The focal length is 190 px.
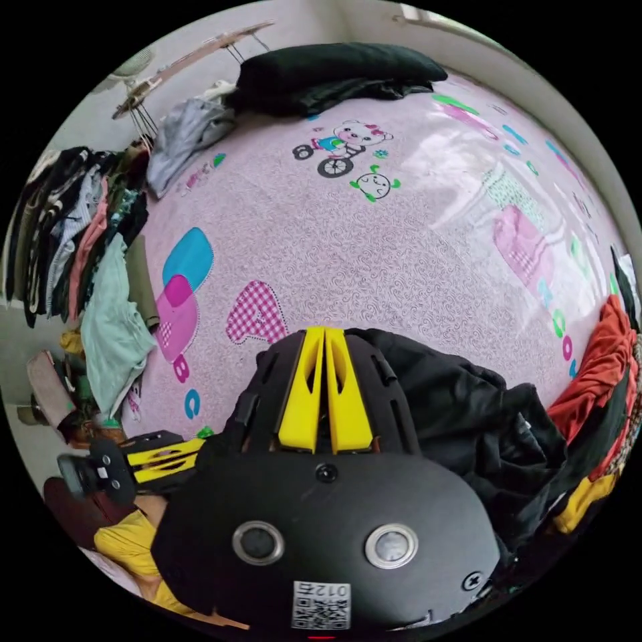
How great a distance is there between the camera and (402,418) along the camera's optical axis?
0.063 metres

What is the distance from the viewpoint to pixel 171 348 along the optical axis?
0.271m

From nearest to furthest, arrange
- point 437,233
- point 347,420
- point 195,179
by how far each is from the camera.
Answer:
point 347,420
point 437,233
point 195,179

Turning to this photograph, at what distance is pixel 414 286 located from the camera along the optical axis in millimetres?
195

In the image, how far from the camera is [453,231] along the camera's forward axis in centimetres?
18.8

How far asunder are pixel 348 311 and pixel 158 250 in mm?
447

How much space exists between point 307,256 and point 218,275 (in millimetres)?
143

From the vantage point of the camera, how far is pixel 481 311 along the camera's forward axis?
0.568 ft

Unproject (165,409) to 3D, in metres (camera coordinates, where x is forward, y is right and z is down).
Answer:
(0.264, -0.292, 0.157)

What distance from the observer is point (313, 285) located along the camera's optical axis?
22.1 cm

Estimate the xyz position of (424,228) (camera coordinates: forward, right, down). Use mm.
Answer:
(197, 131, -123)

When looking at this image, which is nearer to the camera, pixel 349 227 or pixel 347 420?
pixel 347 420

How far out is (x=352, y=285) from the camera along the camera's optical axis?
210mm

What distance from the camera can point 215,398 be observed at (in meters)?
0.236

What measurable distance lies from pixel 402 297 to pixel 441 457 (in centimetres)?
18.6

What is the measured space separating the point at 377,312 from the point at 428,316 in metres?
0.058

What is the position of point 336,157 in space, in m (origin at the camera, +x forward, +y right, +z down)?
(0.237, 0.027, -0.279)

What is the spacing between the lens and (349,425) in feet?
0.204

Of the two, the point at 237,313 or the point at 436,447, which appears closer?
the point at 436,447

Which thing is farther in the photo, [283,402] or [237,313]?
[237,313]

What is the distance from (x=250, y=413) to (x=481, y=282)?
0.264m

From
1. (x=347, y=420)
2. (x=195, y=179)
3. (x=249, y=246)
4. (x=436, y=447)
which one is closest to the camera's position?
(x=347, y=420)
